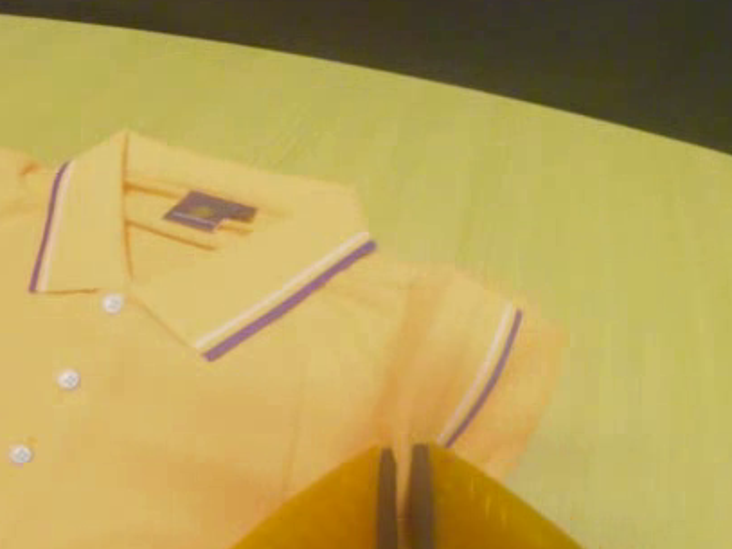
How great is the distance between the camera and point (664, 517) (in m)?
0.183

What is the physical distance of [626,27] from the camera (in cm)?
34.4

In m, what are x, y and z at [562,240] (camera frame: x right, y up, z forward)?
(0.104, 0.019, 0.291)

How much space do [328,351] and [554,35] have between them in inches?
12.01

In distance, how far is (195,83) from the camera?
38.2 centimetres

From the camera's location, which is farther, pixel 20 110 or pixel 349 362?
pixel 20 110

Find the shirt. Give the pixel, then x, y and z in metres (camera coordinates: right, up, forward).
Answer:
[0,441], at (-0.143, -0.080, 0.184)

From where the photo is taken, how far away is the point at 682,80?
35.9cm

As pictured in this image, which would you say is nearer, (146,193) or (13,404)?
(13,404)

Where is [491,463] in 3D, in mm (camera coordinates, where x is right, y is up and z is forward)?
(44, -79, 196)

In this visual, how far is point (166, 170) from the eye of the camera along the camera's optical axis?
29.6cm

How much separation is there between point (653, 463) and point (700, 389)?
0.167 feet

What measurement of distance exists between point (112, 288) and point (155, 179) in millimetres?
82

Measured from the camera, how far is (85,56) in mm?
408

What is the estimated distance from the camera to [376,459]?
0.148 metres

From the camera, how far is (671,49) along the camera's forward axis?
344mm

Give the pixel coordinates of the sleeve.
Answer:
(488, 373)

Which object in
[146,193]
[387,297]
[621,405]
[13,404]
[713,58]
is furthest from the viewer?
[713,58]

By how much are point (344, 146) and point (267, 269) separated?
0.403 feet
